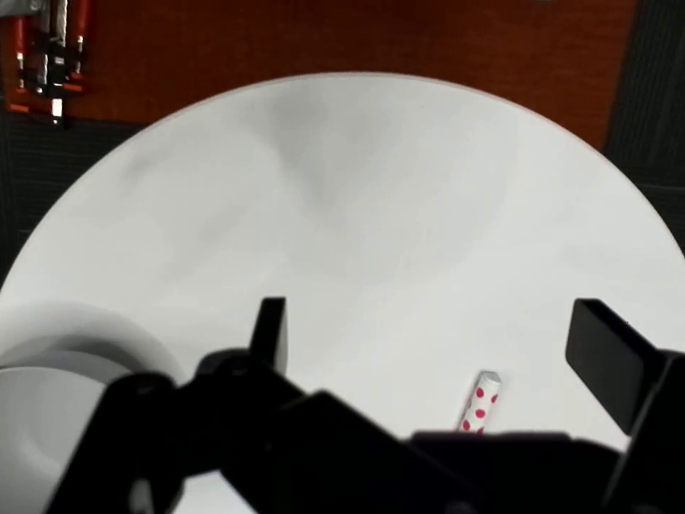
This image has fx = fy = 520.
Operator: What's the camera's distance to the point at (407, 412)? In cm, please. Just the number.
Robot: 42.8
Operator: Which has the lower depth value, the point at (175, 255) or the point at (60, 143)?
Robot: point at (175, 255)
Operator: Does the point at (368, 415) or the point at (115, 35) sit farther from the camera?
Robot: point at (115, 35)
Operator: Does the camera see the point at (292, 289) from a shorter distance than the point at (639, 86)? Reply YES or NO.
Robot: YES
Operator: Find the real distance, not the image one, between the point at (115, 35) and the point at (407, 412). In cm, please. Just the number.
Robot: 95.1
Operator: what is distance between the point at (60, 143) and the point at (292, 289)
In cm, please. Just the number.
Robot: 92.4
